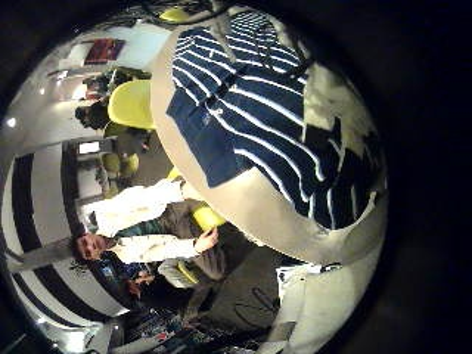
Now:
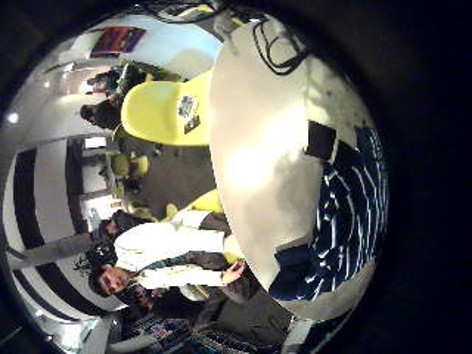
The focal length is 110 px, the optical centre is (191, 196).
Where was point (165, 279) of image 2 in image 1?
[142, 249]
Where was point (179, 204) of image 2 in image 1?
hidden
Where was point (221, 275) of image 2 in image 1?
[194, 241]
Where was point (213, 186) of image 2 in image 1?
hidden
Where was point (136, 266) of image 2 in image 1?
[113, 231]
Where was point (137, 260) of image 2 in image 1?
[114, 224]
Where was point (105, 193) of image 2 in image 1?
[101, 198]
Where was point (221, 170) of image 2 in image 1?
[156, 110]
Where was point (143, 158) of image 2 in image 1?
[134, 156]
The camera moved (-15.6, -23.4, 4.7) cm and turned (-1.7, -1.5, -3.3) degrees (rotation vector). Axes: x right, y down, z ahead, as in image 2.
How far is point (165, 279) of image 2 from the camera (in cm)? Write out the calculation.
Same point in image 1: (142, 249)
Lens distortion: too large to triangulate
Depth ≈ 60.3 cm
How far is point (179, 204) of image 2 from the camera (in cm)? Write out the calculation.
Same point in image 1: hidden, so can't triangulate
Depth ≈ 180.0 cm
